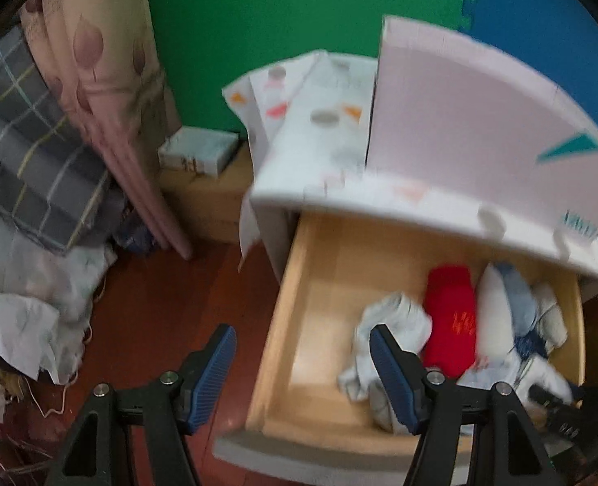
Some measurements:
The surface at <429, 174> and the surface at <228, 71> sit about 52.3 cm from each other.
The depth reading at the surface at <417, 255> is 31.9 cm.
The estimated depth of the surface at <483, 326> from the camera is 21.4 cm.
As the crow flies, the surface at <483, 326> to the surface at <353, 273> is 17.8 cm.
